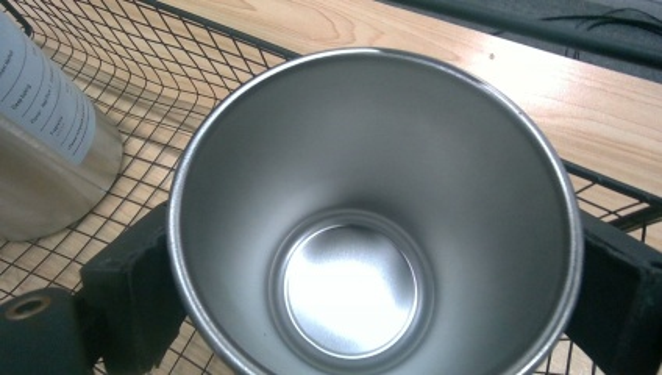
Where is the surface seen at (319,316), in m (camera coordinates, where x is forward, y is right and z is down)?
(0.105, -0.003, 0.040)

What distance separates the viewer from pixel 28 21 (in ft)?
0.817

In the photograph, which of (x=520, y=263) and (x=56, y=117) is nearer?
(x=520, y=263)

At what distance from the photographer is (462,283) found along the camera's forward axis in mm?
91

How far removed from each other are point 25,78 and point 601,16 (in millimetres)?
1569

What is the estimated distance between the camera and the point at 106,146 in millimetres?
184

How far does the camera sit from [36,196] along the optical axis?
0.158m

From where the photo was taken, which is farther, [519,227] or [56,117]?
[56,117]

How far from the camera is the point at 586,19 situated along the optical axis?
1.157 meters

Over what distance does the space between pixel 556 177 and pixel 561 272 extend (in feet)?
0.064

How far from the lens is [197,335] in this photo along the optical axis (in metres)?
0.158

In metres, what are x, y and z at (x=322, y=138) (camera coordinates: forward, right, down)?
(0.094, -0.002, -0.014)

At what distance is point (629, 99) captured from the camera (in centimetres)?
21.1

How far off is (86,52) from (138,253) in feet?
0.800

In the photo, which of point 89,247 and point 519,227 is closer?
point 519,227

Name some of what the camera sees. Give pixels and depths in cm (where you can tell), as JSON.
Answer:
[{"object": "empty cup", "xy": [367, 194], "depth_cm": 11.0}, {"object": "labelled tumbler", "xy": [47, 157], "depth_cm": 15.2}, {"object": "basket mesh", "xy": [155, 86]}]

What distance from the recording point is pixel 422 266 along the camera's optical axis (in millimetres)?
107

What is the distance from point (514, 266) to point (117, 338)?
3.26 inches
